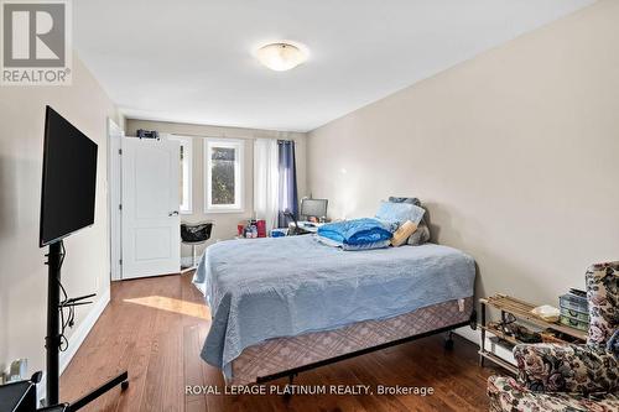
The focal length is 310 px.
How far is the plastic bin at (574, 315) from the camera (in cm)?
177.6
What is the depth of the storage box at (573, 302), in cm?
178.7
